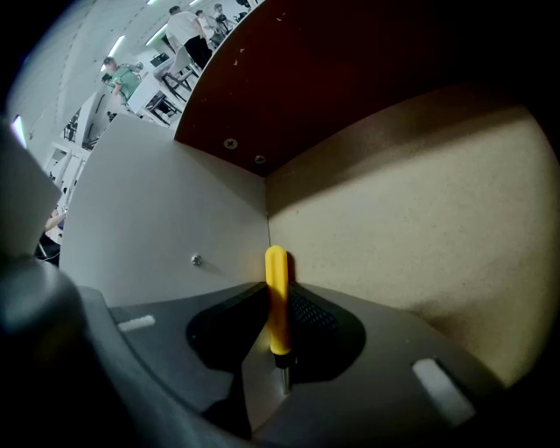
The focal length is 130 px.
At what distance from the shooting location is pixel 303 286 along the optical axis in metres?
0.106

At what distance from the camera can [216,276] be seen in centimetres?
8.6

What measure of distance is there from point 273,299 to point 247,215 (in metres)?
0.079

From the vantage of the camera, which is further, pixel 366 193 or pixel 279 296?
pixel 279 296

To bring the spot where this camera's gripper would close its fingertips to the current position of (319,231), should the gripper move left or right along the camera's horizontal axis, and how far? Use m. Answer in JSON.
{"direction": "right", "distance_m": 0.037}

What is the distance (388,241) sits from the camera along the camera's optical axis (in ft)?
0.207

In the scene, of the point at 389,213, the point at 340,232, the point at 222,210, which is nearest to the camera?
the point at 389,213

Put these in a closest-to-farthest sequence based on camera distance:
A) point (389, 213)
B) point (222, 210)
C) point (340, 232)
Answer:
point (389, 213) < point (340, 232) < point (222, 210)

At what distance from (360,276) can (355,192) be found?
5.5 centimetres

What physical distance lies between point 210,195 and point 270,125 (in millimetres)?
74

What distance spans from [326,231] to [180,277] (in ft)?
0.346

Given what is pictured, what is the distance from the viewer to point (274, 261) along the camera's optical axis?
0.116 m

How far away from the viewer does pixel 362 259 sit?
0.072 metres

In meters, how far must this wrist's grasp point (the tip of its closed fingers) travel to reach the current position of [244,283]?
0.024

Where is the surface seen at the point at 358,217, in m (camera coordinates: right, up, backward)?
(0.051, 0.001, -0.078)

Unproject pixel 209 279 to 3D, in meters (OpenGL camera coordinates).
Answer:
(-0.050, -0.043, -0.082)

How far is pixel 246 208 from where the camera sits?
0.122 meters

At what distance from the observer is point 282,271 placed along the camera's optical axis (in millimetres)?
108

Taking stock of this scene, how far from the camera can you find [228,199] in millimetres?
113

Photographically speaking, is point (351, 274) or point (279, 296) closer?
point (351, 274)

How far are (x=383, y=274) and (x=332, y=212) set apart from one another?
53mm

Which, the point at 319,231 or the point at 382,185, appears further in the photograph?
the point at 319,231

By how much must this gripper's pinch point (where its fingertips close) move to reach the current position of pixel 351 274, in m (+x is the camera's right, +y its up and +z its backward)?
(0.053, 0.017, 0.031)

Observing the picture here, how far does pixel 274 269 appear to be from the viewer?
0.110 m

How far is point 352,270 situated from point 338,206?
0.145ft

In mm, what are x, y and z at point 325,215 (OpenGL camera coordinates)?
(34, 2, -95)
